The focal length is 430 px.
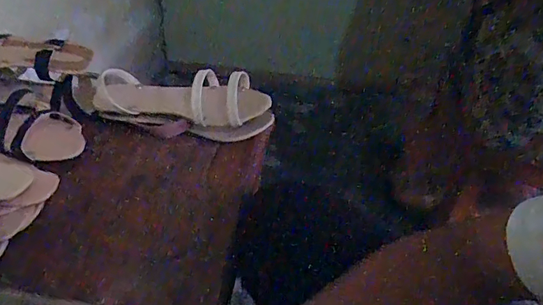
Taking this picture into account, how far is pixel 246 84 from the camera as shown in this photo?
22.22 inches

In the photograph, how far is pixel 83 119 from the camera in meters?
0.563

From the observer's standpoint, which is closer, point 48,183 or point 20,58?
point 48,183

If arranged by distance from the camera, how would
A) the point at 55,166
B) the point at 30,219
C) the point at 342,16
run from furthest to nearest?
the point at 55,166
the point at 30,219
the point at 342,16

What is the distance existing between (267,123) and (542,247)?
1.087ft

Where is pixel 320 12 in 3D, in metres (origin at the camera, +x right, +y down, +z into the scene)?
(0.042, -0.121, 0.370)

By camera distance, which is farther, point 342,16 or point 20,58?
point 20,58

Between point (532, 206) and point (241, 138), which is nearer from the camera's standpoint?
point (532, 206)

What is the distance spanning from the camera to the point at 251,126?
546 millimetres

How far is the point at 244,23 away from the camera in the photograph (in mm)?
441

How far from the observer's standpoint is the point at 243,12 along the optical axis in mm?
415

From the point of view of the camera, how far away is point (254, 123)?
1.792 ft

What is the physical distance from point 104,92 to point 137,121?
5.3cm

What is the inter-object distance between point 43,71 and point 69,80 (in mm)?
33

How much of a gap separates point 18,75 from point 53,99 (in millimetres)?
51

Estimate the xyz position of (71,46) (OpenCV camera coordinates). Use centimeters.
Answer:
(-24.9, -13.3, 53.7)

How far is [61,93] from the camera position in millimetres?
553

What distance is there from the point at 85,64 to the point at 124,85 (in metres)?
0.054

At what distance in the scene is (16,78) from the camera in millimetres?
552

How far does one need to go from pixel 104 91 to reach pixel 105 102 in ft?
0.044

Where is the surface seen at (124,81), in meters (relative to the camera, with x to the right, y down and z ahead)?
(-0.195, -0.094, 0.568)

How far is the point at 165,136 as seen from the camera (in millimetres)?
553

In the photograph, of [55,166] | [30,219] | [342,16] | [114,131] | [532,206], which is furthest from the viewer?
[114,131]
